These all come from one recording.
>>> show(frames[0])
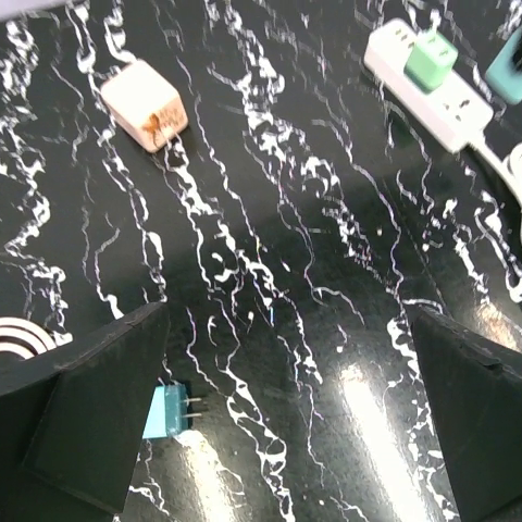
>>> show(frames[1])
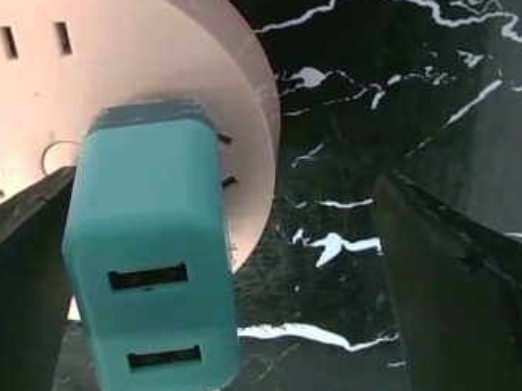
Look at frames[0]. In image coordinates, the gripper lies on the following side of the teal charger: left.
